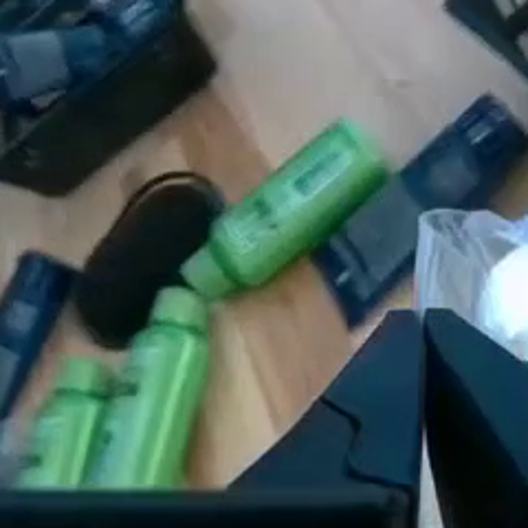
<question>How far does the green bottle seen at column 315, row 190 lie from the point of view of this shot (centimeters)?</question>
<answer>29.8cm</answer>
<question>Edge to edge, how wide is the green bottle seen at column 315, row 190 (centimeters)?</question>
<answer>3.5cm</answer>
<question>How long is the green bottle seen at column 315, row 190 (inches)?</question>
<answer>3.9in</answer>
